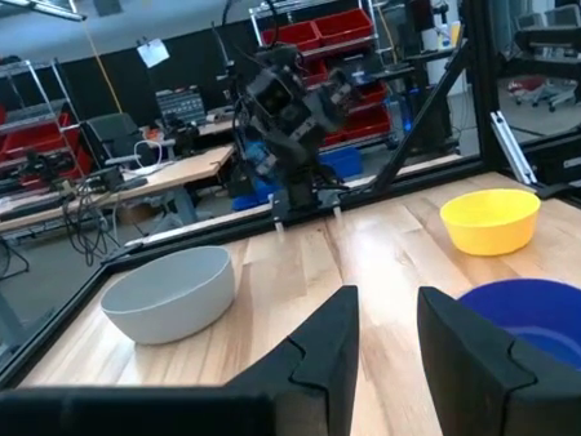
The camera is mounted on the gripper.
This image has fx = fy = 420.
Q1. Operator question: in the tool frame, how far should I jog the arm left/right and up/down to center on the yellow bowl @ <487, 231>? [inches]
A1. Right 5.7 inches, down 4.1 inches.

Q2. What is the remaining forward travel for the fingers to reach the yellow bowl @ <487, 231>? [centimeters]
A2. 36.0 centimeters.

